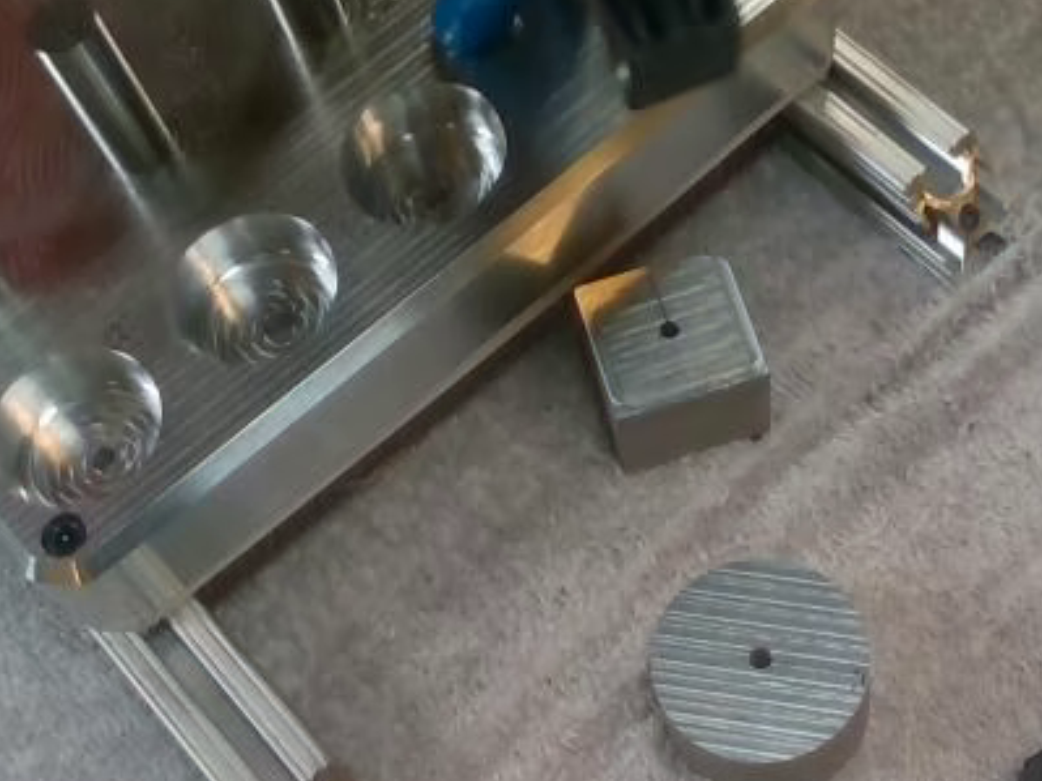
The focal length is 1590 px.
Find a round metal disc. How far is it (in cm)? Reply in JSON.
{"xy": [763, 672], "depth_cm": 35.5}
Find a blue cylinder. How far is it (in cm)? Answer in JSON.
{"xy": [489, 1], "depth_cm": 38.2}
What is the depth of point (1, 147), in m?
0.40
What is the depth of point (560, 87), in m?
0.39
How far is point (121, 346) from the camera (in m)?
0.38
